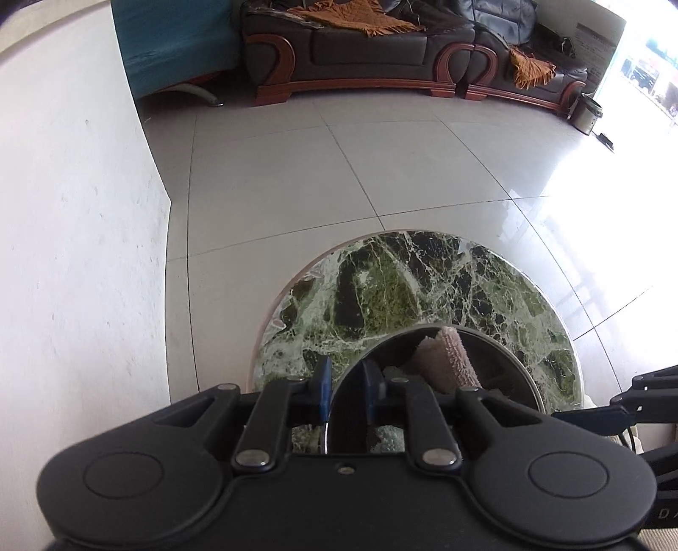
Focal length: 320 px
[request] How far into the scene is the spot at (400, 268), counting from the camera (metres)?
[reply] I'd estimate 0.281 metres.
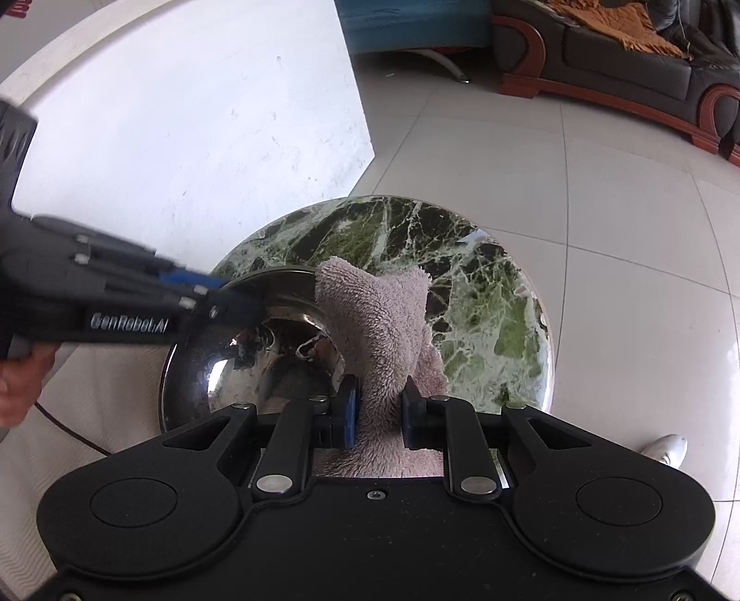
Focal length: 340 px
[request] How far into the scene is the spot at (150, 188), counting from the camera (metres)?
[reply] I'd estimate 0.473 metres.
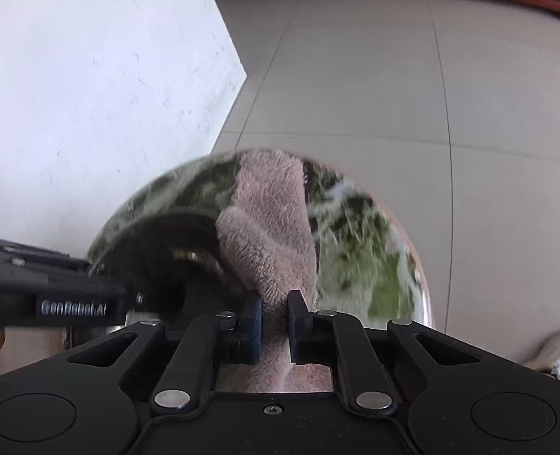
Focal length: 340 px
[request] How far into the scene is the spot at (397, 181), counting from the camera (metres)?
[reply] I'd estimate 0.844 metres.
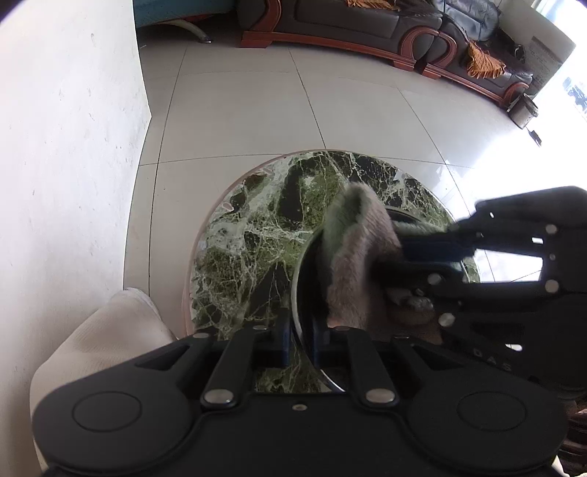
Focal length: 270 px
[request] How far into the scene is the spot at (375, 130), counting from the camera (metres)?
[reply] I'd estimate 1.116 metres.
